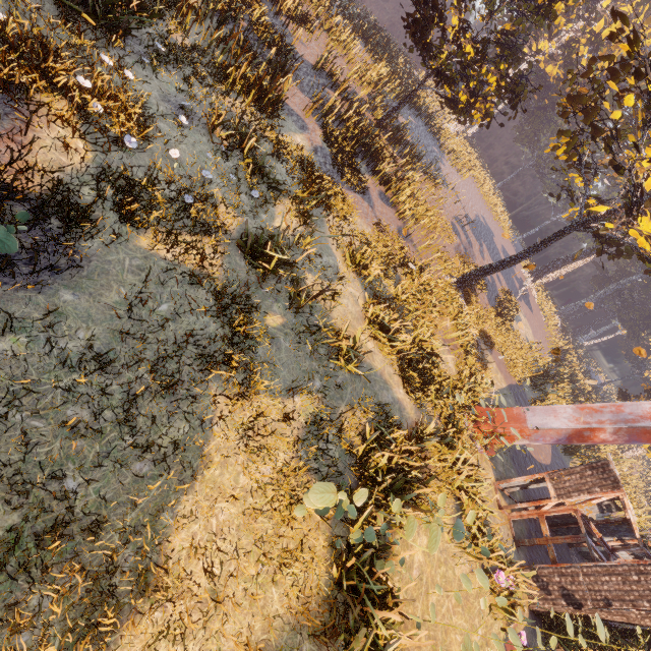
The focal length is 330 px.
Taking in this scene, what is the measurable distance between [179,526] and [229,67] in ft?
48.3

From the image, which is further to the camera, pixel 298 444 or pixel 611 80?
pixel 611 80

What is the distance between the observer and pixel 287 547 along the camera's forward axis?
5695mm

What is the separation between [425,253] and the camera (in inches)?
696

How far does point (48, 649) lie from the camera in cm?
368

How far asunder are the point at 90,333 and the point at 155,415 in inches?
71.6

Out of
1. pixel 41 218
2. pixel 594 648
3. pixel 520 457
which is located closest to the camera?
pixel 41 218

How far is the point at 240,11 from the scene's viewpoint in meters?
13.2

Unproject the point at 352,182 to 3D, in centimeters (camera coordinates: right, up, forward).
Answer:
(135, 713, 1625)

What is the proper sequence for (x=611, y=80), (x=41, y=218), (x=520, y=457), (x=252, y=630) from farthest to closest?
(x=520, y=457), (x=611, y=80), (x=41, y=218), (x=252, y=630)

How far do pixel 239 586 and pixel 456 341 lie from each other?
45.5ft

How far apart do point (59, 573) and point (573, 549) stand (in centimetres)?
2125

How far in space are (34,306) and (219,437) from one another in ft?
11.9

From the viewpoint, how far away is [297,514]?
566 cm

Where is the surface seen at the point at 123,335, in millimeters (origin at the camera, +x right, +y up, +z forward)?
(-3606, -173, 5812)

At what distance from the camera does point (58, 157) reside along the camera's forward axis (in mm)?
6172

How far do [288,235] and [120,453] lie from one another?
678cm

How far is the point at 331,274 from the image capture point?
10570 mm

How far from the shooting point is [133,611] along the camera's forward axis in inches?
170

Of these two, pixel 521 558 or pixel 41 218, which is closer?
pixel 41 218

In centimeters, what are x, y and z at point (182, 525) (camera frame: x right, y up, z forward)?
(-223, -312, 508)

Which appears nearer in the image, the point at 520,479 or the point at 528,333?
the point at 520,479

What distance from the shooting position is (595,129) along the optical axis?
14195mm
